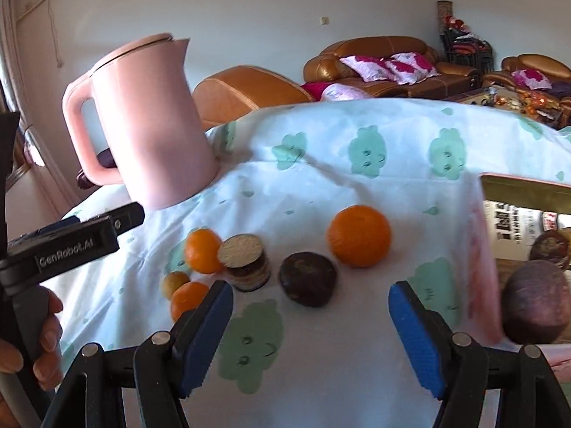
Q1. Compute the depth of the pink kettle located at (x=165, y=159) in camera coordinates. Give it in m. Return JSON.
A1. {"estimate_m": 0.287}

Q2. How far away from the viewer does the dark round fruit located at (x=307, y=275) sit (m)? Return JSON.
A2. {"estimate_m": 0.165}

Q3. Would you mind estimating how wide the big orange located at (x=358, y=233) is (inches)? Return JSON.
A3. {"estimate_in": 1.8}

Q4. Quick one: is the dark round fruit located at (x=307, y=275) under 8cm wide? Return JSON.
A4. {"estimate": true}

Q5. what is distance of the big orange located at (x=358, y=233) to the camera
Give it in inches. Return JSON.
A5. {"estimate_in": 7.0}

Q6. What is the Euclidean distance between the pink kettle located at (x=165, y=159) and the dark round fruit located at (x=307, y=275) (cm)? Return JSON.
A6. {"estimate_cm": 23.8}

